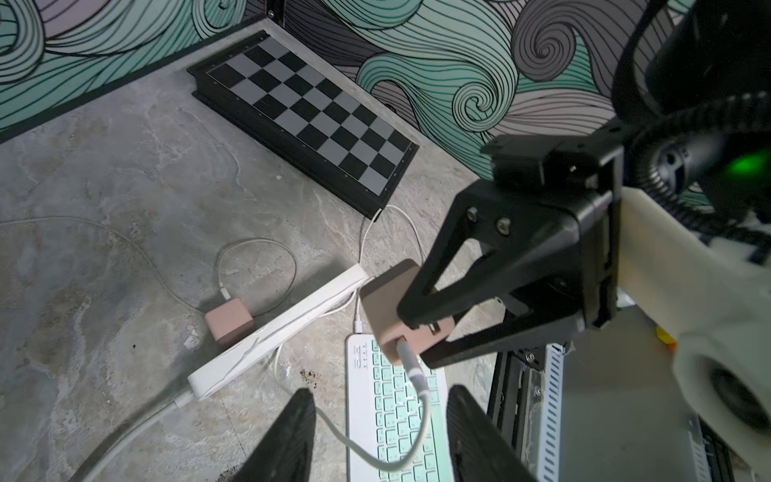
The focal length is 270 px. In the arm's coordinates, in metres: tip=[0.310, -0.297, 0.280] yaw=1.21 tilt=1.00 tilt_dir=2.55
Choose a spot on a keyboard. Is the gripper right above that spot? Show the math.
Keyboard: pixel (384, 404)
Where the gripper would land: (305, 401)
Gap right in the picture ≈ 0.100 m
Gap up in the picture ≈ -0.003 m
Picture right, in the arm's axes = (cos(yaw), sin(yaw)) = (cos(1.21), sin(1.21)) = (0.353, 0.936)
Picture up, in the arm's axes = (-sin(yaw), cos(yaw)) = (-0.936, 0.353)
Move = gap right · picture right + gap up · picture up = 0.100 · (0.353, 0.936) + (-0.003) · (-0.936, 0.353) = (0.038, 0.093) m
New position = tip + move = (0.310, -0.297) + (0.038, 0.093) = (0.348, -0.204) m
Length of the move = √(0.038² + 0.093²) = 0.100 m
Lined up (within 0.02 m)? 0.100 ≥ 0.02, so no
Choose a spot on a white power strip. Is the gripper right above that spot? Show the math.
White power strip: pixel (255, 347)
Where the gripper would land: (305, 401)
Gap right in the picture ≈ -0.063 m
Gap up in the picture ≈ 0.050 m
Picture right, in the arm's axes = (cos(yaw), sin(yaw)) = (cos(1.21), sin(1.21)) = (0.353, 0.936)
Picture up, in the arm's axes = (-sin(yaw), cos(yaw)) = (-0.936, 0.353)
Move = gap right · picture right + gap up · picture up = -0.063 · (0.353, 0.936) + 0.050 · (-0.936, 0.353) = (-0.069, -0.041) m
New position = tip + move = (0.310, -0.297) + (-0.069, -0.041) = (0.241, -0.338) m
Length of the move = √((-0.069)² + (-0.041)²) = 0.080 m
Lined up (within 0.02 m)? 0.080 ≥ 0.02, so no
